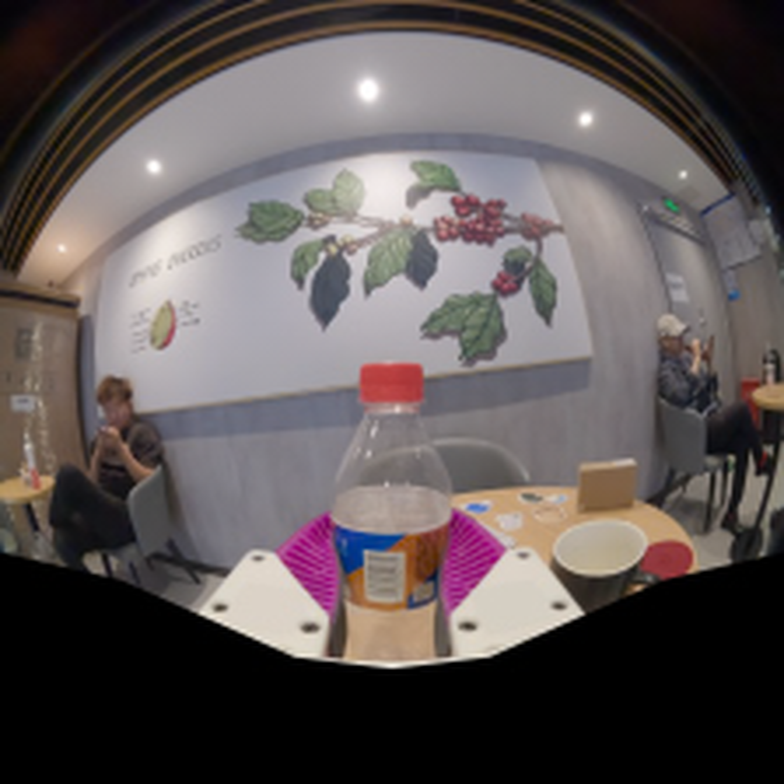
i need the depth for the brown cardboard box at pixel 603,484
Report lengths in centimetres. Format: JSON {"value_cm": 38.0}
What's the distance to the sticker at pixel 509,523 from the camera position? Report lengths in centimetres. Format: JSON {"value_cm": 43.3}
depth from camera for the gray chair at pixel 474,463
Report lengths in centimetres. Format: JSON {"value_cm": 112.8}
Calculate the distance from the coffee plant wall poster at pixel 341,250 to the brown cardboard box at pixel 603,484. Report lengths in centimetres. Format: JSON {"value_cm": 133.4}
